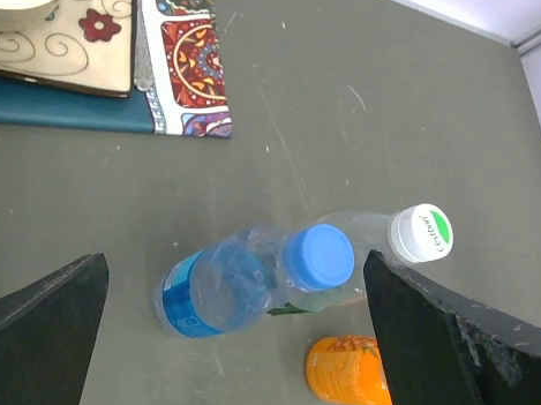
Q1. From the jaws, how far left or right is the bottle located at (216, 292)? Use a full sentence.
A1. Seen from the wrist camera, the bottle located at (216, 292) is offset from the fingertips by 1.1 cm left.

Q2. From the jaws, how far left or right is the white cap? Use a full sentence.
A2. Seen from the wrist camera, the white cap is offset from the fingertips by 10.3 cm right.

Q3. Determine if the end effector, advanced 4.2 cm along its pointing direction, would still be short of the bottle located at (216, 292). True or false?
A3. True.

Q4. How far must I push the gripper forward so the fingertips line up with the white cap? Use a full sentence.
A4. The forward offset of the white cap from the gripper's fingertips along the gripper's pointing direction is 6.7 cm.

